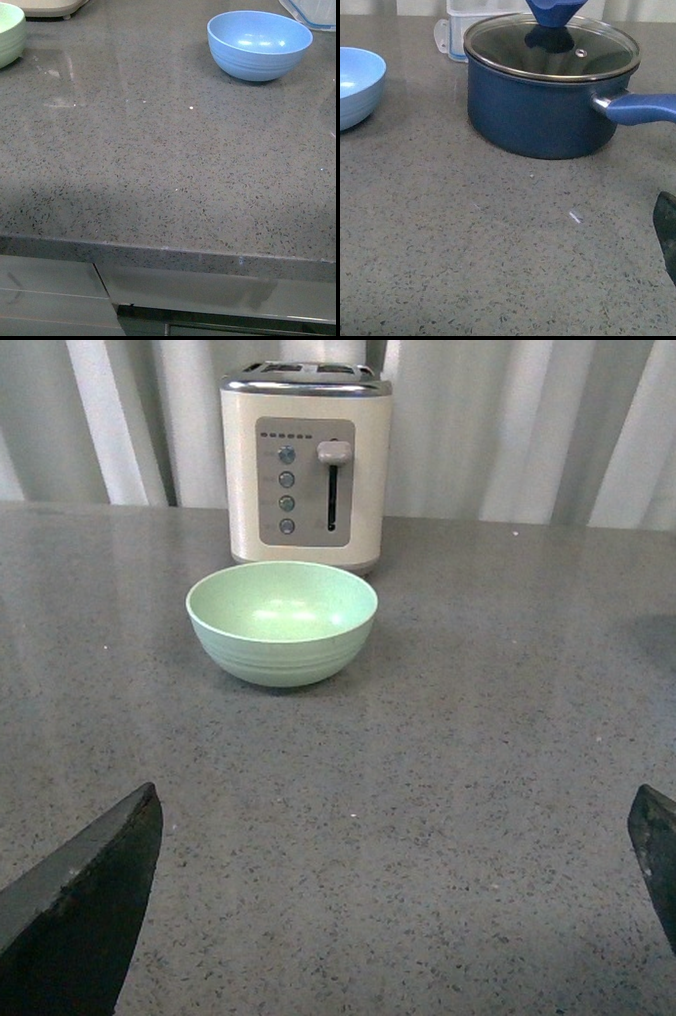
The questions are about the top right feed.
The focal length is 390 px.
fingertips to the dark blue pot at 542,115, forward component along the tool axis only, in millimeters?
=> 216 mm
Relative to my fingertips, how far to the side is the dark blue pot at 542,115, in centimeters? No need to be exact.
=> Right by 7 cm
